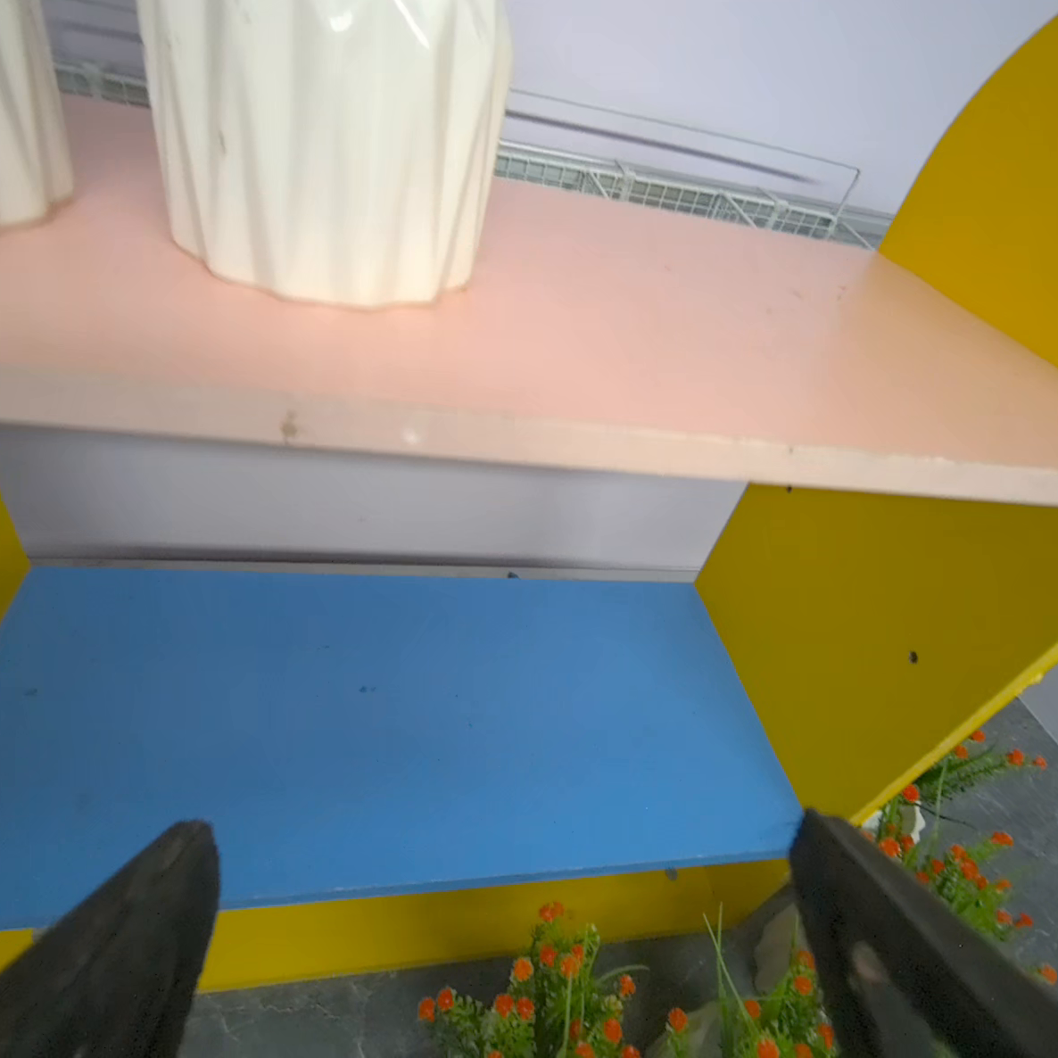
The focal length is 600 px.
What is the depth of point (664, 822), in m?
0.355
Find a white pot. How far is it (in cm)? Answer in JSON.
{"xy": [328, 96], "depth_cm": 13.2}
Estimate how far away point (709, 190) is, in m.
0.450
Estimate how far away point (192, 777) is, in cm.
32.4
